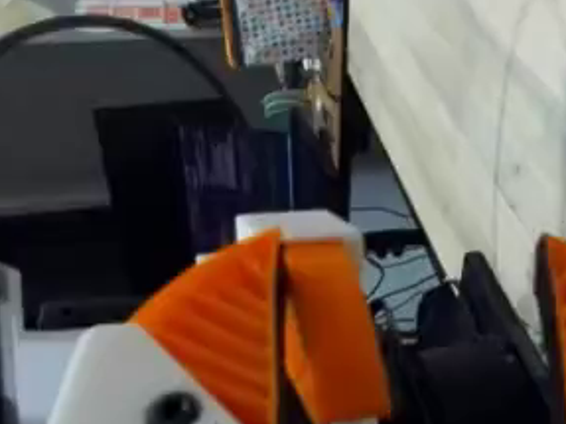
Tell me the distance from the camera to the point at (119, 135). In feet, please. No need to be exact. ~7 ft
Determine whether the point at (480, 8) or the point at (58, 133) is closer to the camera. the point at (480, 8)
Tell me the distance from the camera to the point at (328, 22). In feet, please. No need to be exact. ~5 ft
Guess how far the point at (229, 24) is from the lens. In feet, please. No need to be exact. ~5 ft
